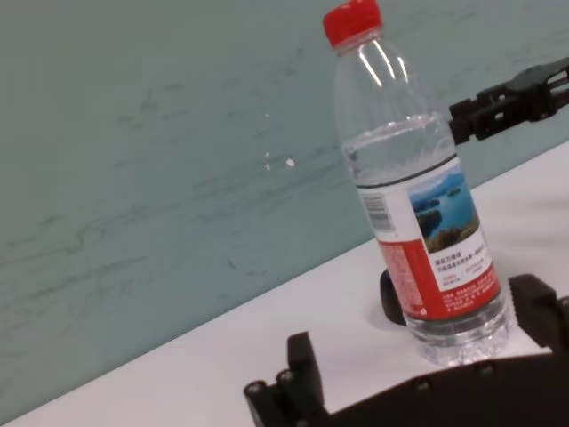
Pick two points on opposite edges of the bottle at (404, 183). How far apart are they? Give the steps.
Actual span ≈ 5.9 cm
Edges: (361, 198), (459, 165)
Span in the image = √((459 − 361)² + (198 − 165)²) = 103 px
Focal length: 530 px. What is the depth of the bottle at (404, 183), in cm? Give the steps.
Depth = focal length × actual span ÷ span in the image = 530 × 5.9 ÷ 103 = 30.4 cm
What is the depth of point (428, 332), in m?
0.33
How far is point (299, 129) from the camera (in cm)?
60.1
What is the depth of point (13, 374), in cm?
51.8
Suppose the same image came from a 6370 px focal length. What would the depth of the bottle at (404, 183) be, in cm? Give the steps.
Depth = focal length × actual span ÷ span in the image = 6370 × 5.9 ÷ 103 = 364.9 cm
